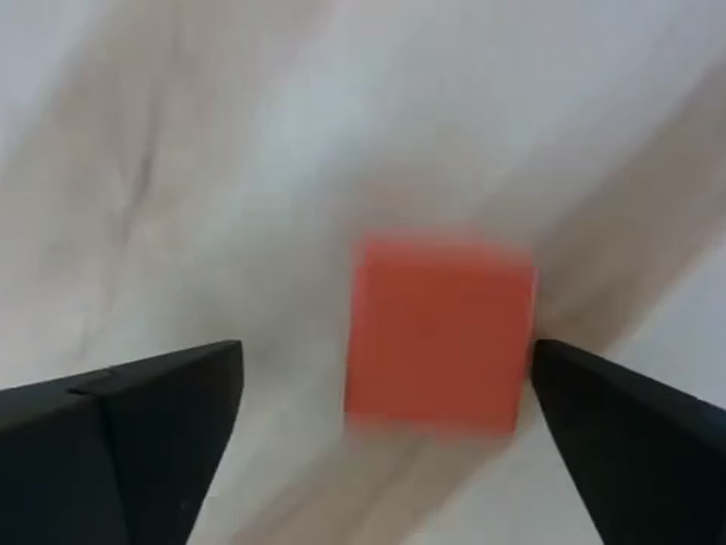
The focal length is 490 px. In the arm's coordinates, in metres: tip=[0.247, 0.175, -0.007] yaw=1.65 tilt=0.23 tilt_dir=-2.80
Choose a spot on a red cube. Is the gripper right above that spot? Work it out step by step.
Red cube: pixel (439, 351)
Spot straight below the gripper: (389, 362)
Offset right in the image ≈ 0.010 m
Offset up in the image ≈ 0.006 m
Image right, in the arm's axes = (cos(yaw), sin(yaw)) = (cos(1.65), sin(1.65)) = (-0.079, 0.997)
Image up, in the arm's axes = (-sin(yaw), cos(yaw)) = (-0.997, -0.079)
Move = offset right · image right + offset up · image up = 0.010 · (-0.079, 0.997) + 0.006 · (-0.997, -0.079) = (-0.007, 0.009) m
New position = tip + move = (0.247, 0.175) + (-0.007, 0.009) = (0.240, 0.184) m
Length of the move = √((-0.007)² + 0.009²) = 0.011 m
Lined up (within 0.02 m)? 0.011 < 0.02, so yes
